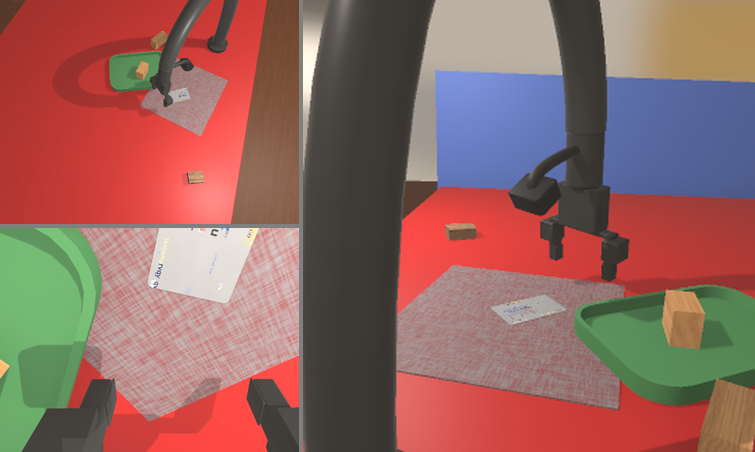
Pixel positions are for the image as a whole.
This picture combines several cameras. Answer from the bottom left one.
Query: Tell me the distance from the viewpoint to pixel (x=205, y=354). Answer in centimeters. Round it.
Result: About 18 centimeters from the camera.
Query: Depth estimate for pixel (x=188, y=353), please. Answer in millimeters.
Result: 184 millimeters.
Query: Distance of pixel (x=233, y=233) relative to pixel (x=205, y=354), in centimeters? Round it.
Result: The distance is about 8 centimeters.
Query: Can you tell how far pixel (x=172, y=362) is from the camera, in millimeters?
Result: 188 millimeters, roughly.
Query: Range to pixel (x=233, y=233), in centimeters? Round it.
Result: 14 centimeters from the camera.
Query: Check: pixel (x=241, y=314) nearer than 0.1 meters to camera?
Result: No.
